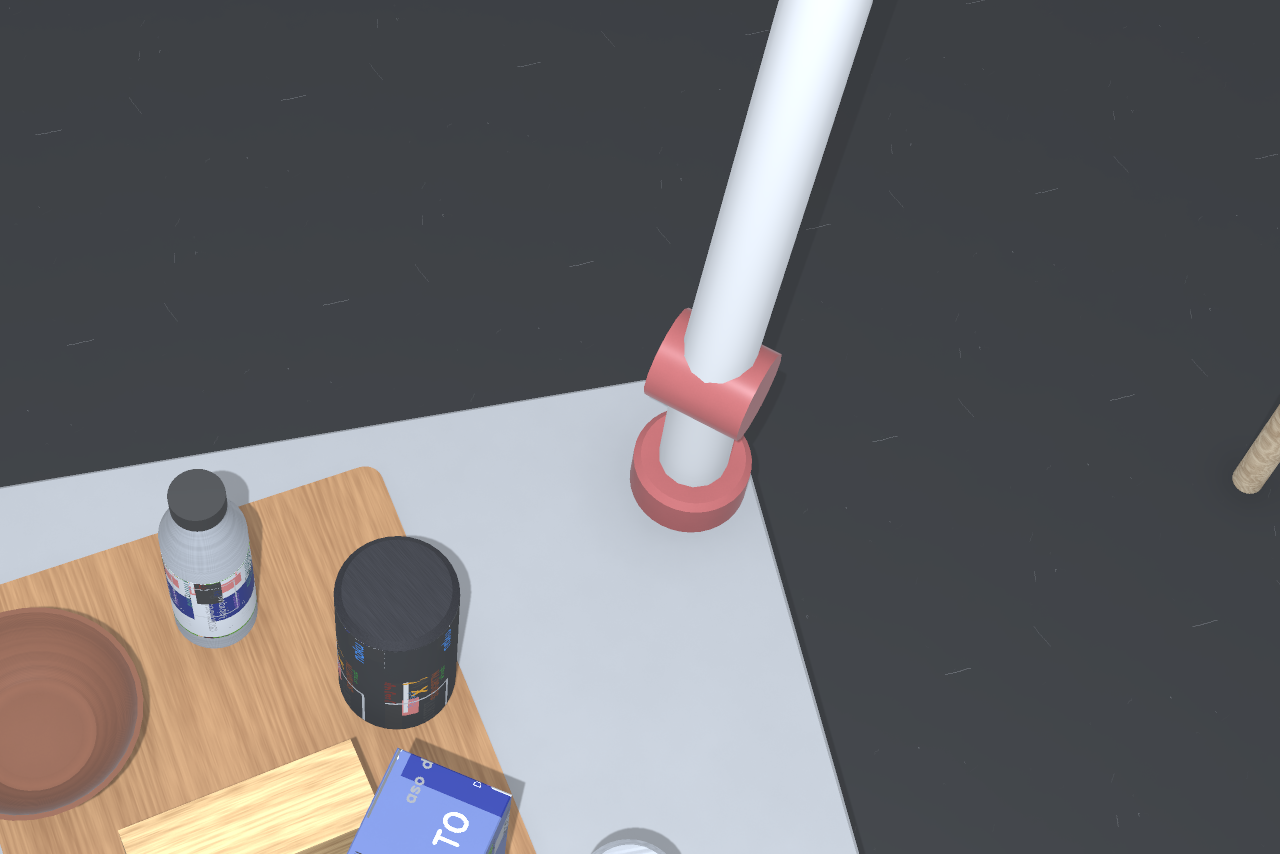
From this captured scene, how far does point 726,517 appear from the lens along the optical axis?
1.430 meters

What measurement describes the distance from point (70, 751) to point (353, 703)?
0.157 metres

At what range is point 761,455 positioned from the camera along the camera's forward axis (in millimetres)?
2143

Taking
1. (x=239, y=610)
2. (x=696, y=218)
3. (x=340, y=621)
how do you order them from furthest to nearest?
(x=696, y=218), (x=239, y=610), (x=340, y=621)

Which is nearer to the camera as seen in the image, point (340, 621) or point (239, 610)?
point (340, 621)

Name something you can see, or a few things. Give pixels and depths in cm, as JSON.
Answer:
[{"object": "can", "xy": [397, 631], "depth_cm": 125.5}]

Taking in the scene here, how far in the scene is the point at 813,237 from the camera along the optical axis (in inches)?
88.77

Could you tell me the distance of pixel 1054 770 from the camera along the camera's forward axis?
79.85 inches

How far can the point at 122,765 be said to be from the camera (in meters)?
1.294

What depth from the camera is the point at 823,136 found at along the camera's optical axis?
1.153 m

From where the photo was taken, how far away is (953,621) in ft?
6.838

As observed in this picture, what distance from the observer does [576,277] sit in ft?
7.258

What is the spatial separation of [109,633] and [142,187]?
962 mm

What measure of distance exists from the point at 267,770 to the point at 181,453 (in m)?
0.795

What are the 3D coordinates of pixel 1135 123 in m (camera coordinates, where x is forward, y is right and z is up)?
(2.348, 0.480, 0.294)

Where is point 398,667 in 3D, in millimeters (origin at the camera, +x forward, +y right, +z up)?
(1274, -127, -126)

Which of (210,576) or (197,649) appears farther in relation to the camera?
(197,649)

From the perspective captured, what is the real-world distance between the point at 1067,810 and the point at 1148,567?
243 mm
